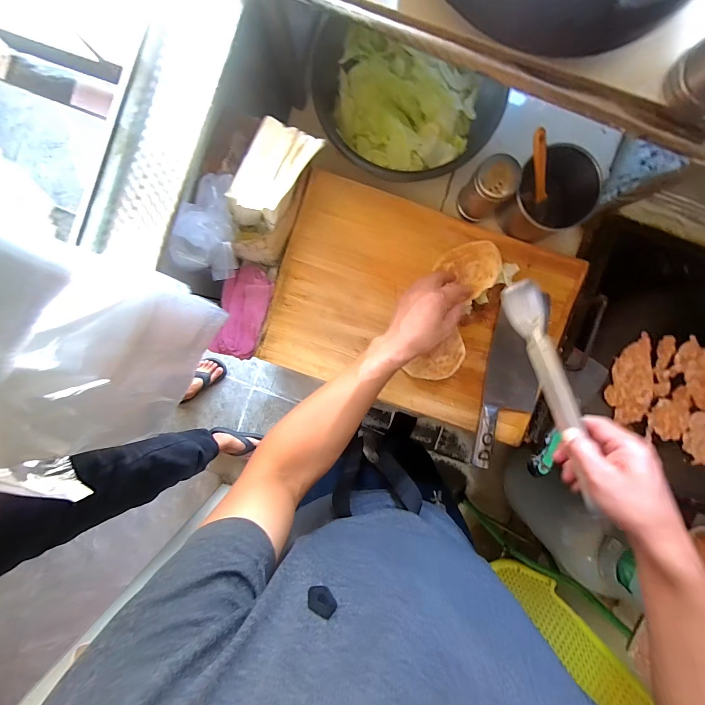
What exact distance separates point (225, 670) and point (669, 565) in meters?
0.370

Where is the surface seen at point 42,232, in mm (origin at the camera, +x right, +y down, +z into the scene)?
(-150, -58, 162)

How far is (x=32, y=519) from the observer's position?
0.546 m

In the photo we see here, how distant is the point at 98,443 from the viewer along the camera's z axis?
0.317 meters

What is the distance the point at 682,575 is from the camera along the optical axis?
29.4cm

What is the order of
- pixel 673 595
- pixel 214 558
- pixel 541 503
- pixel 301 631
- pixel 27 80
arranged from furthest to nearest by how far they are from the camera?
pixel 27 80
pixel 541 503
pixel 673 595
pixel 214 558
pixel 301 631

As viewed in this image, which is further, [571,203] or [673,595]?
[571,203]

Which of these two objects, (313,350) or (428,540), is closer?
(428,540)

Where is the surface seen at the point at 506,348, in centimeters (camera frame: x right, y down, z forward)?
(26.3, -0.6, 57.2)

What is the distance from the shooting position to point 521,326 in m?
0.434

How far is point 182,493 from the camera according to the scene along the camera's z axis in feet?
4.788

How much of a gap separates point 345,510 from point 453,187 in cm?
56.7

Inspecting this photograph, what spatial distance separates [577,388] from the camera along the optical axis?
581mm

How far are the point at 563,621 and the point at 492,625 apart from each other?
1.118 m

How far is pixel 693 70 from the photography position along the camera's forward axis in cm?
31.5

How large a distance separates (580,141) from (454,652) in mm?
750

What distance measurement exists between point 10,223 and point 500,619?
1.477ft

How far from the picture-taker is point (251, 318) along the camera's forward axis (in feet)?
1.882

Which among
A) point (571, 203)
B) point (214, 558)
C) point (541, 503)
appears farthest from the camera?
point (541, 503)

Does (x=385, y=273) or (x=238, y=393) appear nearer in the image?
(x=385, y=273)

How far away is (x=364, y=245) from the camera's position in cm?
56.8

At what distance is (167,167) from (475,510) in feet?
4.975

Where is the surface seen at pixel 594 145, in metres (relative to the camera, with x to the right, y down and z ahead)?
(0.419, -0.357, 0.580)
